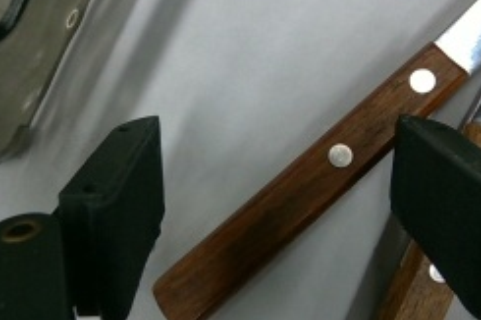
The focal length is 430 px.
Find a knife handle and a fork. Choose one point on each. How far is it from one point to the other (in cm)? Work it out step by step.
Knife handle: pixel (218, 267), depth ≈ 11.2 cm
Fork: pixel (409, 317), depth ≈ 10.8 cm
Offset in the image plane ≈ 5.0 cm
Depth offset = 11.2 - 10.8 = 0.4 cm
Straight-line distance = √(offset in the image plane² + depth offset²) = √(5.0² + 0.4²) = 5.0 cm
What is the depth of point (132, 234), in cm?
7.6
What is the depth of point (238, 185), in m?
0.12
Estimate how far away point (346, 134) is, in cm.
11.1
